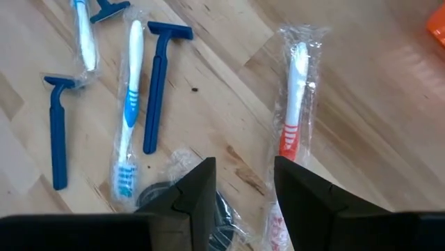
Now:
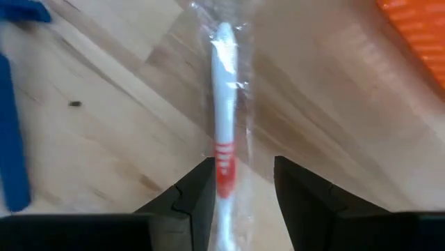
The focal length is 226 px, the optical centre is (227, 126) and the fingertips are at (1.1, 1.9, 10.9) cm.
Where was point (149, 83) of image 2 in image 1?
[243, 80]
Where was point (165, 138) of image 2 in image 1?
[248, 121]
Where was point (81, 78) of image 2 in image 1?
[201, 73]
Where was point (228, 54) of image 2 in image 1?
[301, 62]
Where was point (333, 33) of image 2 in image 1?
[387, 52]
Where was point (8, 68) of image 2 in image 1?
[166, 64]
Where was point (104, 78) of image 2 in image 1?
[216, 75]
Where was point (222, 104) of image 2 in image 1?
[293, 96]
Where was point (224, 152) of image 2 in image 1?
[290, 131]
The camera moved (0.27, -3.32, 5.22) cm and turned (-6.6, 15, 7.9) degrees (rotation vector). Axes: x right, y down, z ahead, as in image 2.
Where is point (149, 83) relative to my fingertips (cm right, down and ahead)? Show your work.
Match in image 1: (243, 80)
Lens distortion: small
Corrected for the turn = (243, 80) rotated by (6.6, -15, -7.9) degrees = (174, 53)
Parallax in y = 53 - 83 = -30 px
Pixels from centre = 53 - 126 = -73 px
Depth = (focal length · move down - pixels from centre · move ahead) / parallax = (226 · (-3.32) - (-73) · 5.22) / (-30) = (-750.32 - (-381.06)) / (-30) = -369.26 / (-30) = 12.3 cm
Right of the camera = (x - centre x) · depth / focal length = (149 - 227) · 12.3 / 226 = -4.2 cm
Down from the camera = (y - centre y) · depth / focal length = (83 - 126) · 12.3 / 226 = -2.3 cm
Offset = (right, down, depth) - fingertips = (-4.2, -2.3, 12.3) - (1.1, 1.9, 10.9) = (-5.3, -4.2, 1.4) cm
If I closed now, would that point be between the fingertips? no
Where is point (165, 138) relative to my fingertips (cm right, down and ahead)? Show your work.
Match in image 1: (248, 121)
Lens distortion: small
Corrected for the turn = (248, 121) rotated by (6.6, -15, -7.9) degrees = (186, 96)
Parallax in y = 96 - 138 = -42 px
Pixels from centre = 96 - 126 = -30 px
Depth = (focal length · move down - pixels from centre · move ahead) / parallax = (226 · (-3.32) - (-30) · 5.22) / (-42) = (-750.32 - (-156.6)) / (-42) = -593.72 / (-42) = 14.1 cm
Right of the camera = (x - centre x) · depth / focal length = (165 - 227) · 14.1 / 226 = -3.9 cm
Down from the camera = (y - centre y) · depth / focal length = (138 - 126) · 14.1 / 226 = 0.7 cm
Offset = (right, down, depth) - fingertips = (-3.9, 0.7, 14.1) - (1.1, 1.9, 10.9) = (-5.0, -1.2, 3.2) cm
If I closed now, would that point be between the fingertips? no
